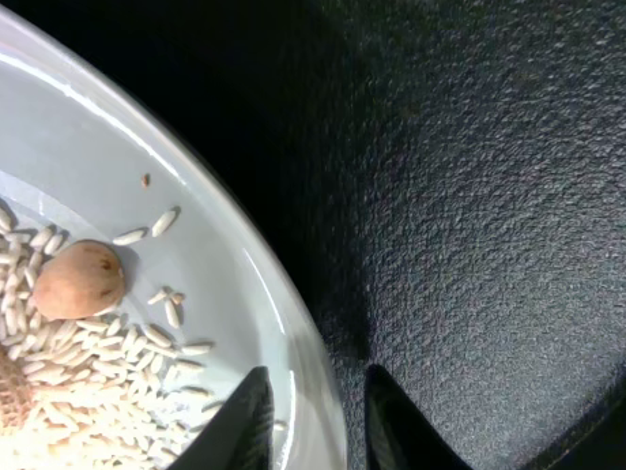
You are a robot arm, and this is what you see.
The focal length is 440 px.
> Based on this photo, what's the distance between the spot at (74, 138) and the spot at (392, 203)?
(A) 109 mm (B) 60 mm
B
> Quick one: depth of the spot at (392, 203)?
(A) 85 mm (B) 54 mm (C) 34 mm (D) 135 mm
A
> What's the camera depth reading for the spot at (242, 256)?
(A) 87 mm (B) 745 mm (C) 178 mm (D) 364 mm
A
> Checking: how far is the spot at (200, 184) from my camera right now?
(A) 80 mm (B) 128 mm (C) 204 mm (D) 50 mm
A
